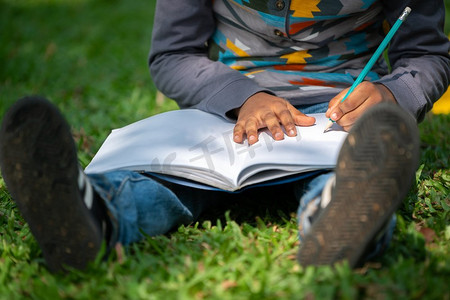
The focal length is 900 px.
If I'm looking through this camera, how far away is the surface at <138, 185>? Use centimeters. approximately 102.7 centimeters
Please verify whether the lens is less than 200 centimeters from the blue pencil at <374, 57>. yes
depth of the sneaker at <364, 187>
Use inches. approximately 35.1 inches
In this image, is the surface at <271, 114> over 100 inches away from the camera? no
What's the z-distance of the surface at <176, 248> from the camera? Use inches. approximately 40.2 inches
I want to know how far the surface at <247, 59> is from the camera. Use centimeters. approximately 124.2 centimeters
